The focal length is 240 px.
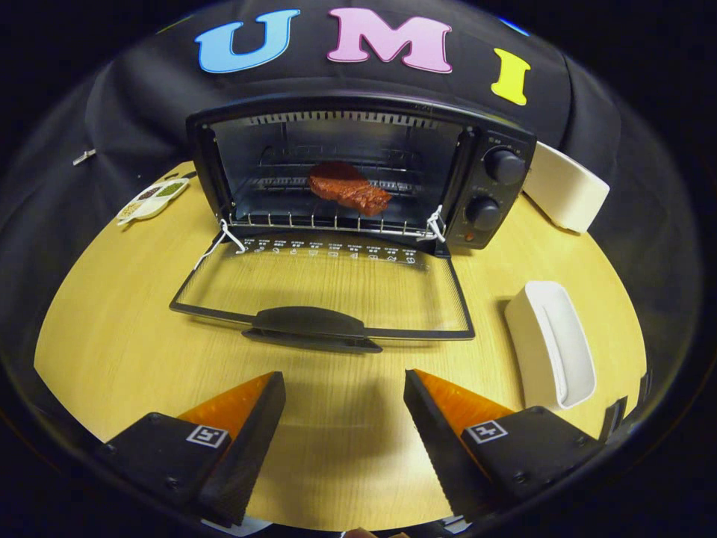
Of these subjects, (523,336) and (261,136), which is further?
(261,136)

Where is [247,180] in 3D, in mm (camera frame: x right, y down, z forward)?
(-141, -134, 276)

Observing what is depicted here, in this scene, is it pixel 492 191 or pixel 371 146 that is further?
pixel 371 146

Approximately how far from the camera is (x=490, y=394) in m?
0.16

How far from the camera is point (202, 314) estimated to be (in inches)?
6.78

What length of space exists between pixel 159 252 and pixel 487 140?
420 millimetres

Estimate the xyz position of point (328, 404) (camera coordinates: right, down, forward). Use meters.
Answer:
(-0.021, 0.115, 0.155)

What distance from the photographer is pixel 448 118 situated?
15.4 cm

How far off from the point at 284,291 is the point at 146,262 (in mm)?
228

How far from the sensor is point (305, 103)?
0.488 ft

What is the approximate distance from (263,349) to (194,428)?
0.13 metres

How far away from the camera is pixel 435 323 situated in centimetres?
21.8

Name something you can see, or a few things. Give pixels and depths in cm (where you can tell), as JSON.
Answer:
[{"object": "table", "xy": [117, 344]}, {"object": "toaster oven", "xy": [364, 167], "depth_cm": 32.5}]

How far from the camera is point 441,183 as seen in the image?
0.23 m

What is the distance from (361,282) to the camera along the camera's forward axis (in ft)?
0.82

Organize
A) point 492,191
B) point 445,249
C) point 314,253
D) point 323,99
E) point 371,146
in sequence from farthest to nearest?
point 371,146 > point 314,253 > point 445,249 > point 492,191 > point 323,99

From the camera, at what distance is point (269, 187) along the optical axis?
0.30 metres

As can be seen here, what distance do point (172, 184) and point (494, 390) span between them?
67.9 centimetres
